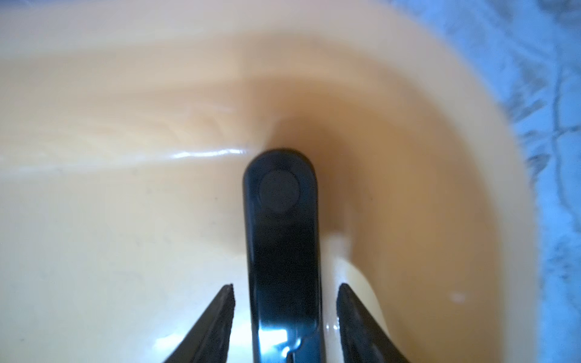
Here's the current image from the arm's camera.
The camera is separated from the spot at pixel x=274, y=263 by 8 centimeters.
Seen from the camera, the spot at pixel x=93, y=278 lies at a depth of 12 centimeters.
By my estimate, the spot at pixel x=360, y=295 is 12 centimeters from the camera.
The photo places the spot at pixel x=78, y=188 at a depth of 11 centimeters.
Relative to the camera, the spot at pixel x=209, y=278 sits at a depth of 12 centimeters.
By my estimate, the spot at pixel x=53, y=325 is 12 centimeters from the camera.
